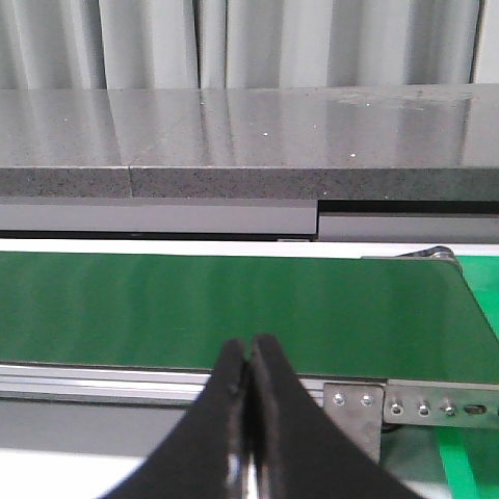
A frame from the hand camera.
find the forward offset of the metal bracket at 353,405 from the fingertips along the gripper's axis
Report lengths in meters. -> 0.146 m
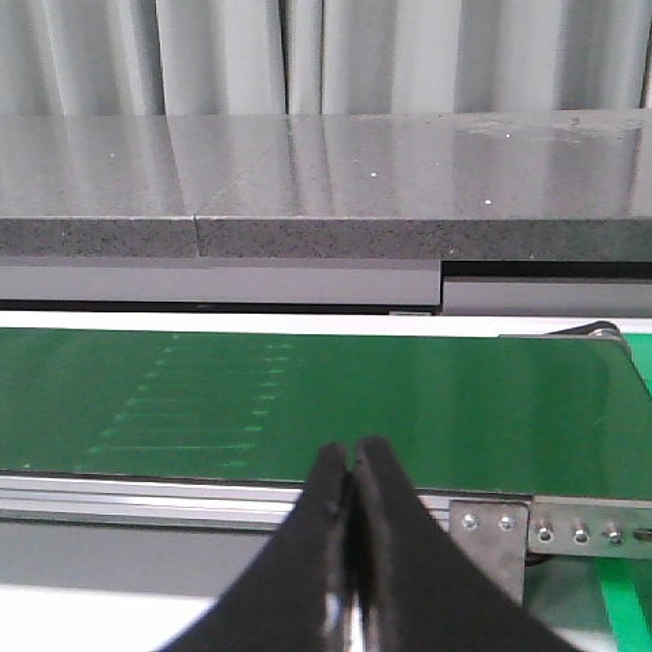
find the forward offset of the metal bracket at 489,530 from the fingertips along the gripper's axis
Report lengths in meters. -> 0.146 m
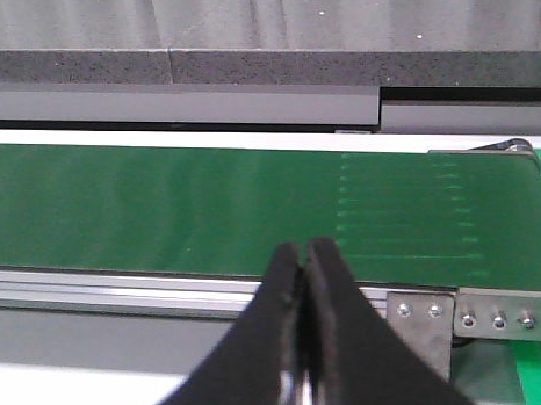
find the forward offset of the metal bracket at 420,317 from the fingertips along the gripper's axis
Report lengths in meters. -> 0.146 m
